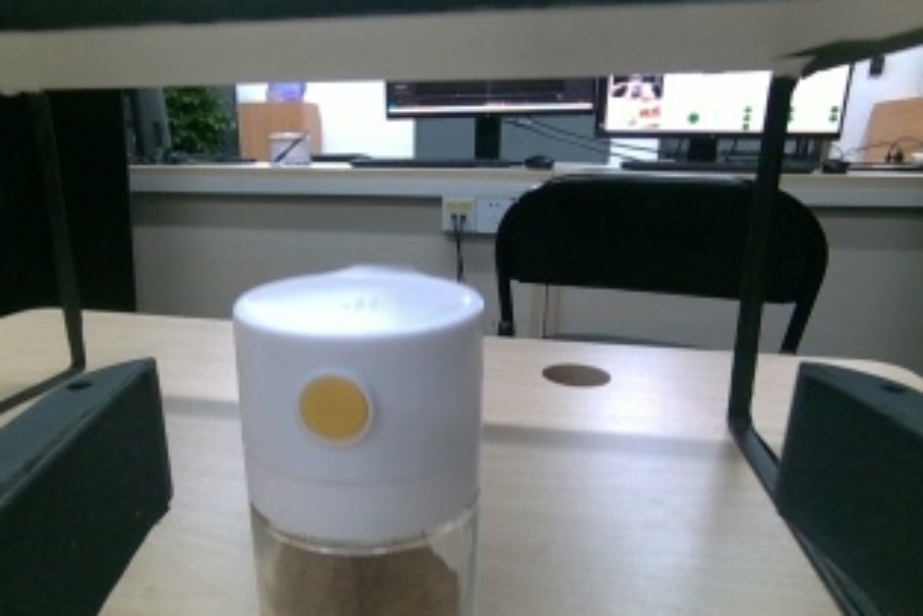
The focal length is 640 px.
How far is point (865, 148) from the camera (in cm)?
173.5
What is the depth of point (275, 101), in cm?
440.4
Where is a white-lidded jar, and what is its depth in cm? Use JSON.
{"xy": [358, 337], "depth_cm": 12.8}
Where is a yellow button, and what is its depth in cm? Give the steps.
Pixel: (331, 399)
Opposite edges: (302, 408), (370, 408)
Apparent span = 370 - 302 = 68 px
True span: about 1.4 cm
Distance from the camera = focal length * true span / apparent span = 640 * 1.4 / 68 = 13.2 cm
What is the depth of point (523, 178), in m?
1.507
